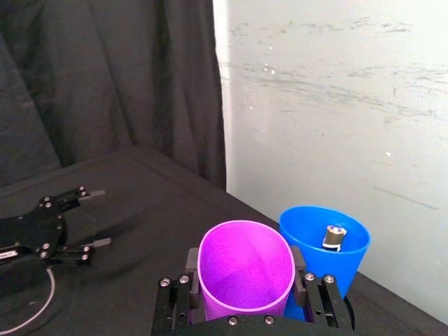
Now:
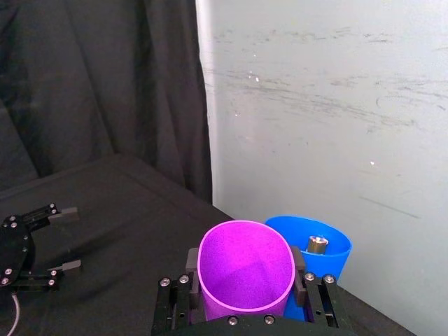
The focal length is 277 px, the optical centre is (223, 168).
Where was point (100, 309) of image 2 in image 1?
[126, 287]
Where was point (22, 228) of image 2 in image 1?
[55, 208]
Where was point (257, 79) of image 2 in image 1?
[272, 71]
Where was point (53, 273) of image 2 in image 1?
[86, 249]
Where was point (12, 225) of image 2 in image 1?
[47, 205]
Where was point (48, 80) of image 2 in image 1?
[71, 73]
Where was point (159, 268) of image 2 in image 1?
[178, 252]
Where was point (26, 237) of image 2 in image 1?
[59, 216]
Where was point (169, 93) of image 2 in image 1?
[186, 86]
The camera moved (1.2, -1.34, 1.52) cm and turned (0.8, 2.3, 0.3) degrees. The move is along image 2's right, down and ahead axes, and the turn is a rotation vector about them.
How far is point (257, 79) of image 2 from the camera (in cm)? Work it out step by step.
Same point in image 1: (272, 71)
Lens distortion: small
Without the rotation = (272, 71) rotated by (-0.8, -2.3, -0.3) degrees = (260, 76)
Parallax in x = 260 - 257 = 3 px, too small to triangulate
Depth by eye: about 72.3 cm
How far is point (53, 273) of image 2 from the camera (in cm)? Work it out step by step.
Same point in image 1: (86, 249)
Lens distortion: small
Without the rotation = (86, 249) rotated by (-0.8, -2.3, -0.3) degrees = (72, 256)
Parallax in x = 72 - 53 = 19 px
Pixels from centre = 72 - 223 = -151 px
Depth = (focal length * move right - pixels from centre * move ahead) / parallax = (277 * 1.2 - (-151) * 1.52) / 19 = (332.4 - (-229.52)) / 19 = 561.92 / 19 = 29.6 cm
